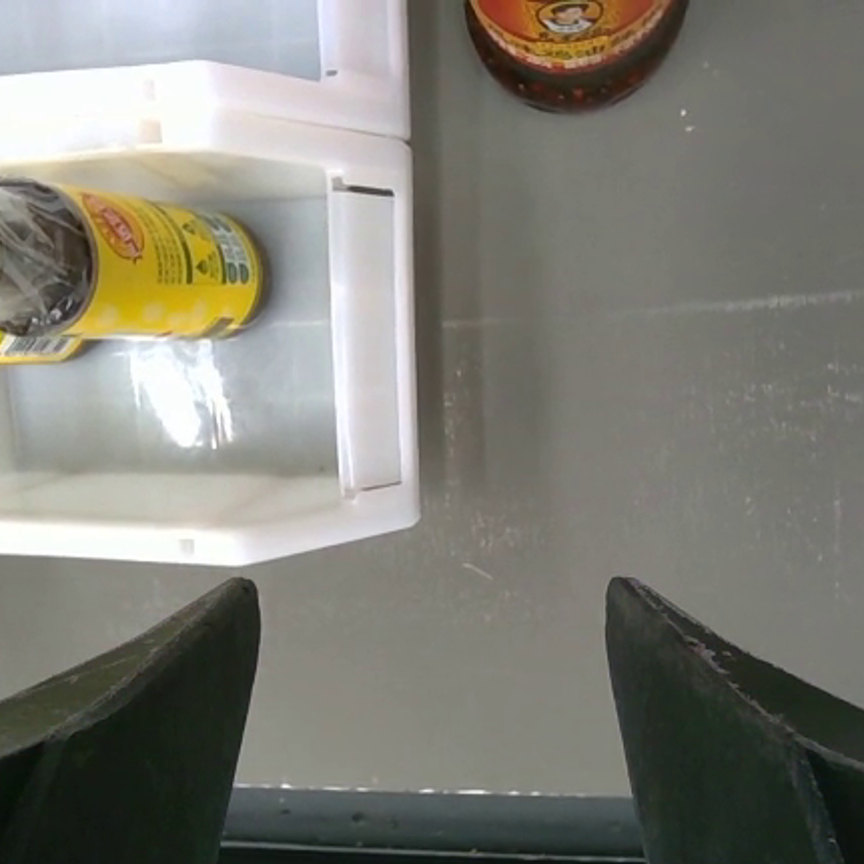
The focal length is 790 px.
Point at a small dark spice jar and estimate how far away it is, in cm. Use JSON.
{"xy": [568, 55], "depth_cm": 20.2}
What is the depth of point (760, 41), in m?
0.240
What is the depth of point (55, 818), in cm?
7.0
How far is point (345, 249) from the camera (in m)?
0.230
